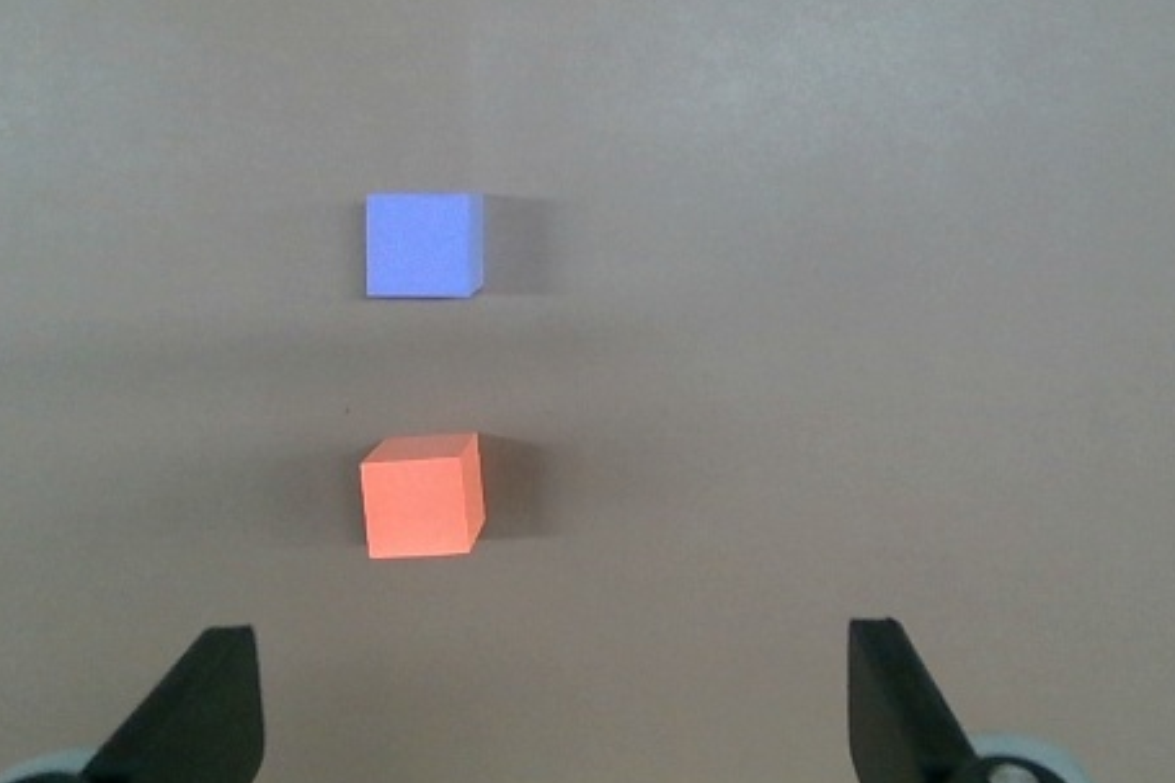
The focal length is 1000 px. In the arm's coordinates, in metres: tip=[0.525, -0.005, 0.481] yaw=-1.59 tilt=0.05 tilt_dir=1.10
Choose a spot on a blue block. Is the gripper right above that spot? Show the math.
Blue block: pixel (422, 233)
Spot straight below the gripper: (634, 298)
Gap right in the image ~ -0.122 m
Gap up in the image ~ 0.047 m
Image right, in the arm's axes = (cos(yaw), sin(yaw)) = (cos(-1.59), sin(-1.59)) = (-0.019, -1.000)
Image up, in the arm's axes = (-sin(yaw), cos(yaw)) = (1.000, -0.019)
Move = gap right * image right + gap up * image up = -0.122 * (-0.019, -1.000) + 0.047 * (1.000, -0.019) = (0.049, 0.121) m
Goal = tip + move = (0.525, -0.005) + (0.049, 0.121) = (0.574, 0.116) m
Distance to move = sqrt(0.049**2 + 0.121**2) = 0.131 m
Lined up (within 0.02 m)? 0.131 >= 0.02, so no
